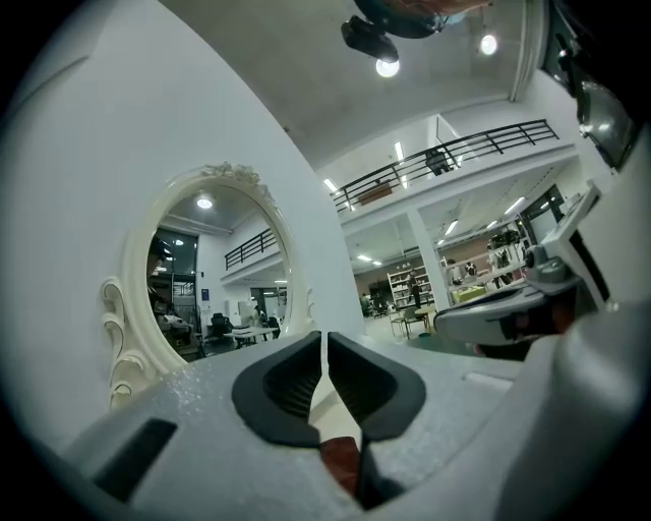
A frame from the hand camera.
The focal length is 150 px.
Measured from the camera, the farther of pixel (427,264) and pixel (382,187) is pixel (382,187).
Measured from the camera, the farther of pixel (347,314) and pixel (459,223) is pixel (459,223).
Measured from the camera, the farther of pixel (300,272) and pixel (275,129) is pixel (275,129).
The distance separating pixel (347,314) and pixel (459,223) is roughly 5.140m.
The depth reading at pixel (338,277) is 1.043m.
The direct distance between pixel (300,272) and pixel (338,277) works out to 0.459m.
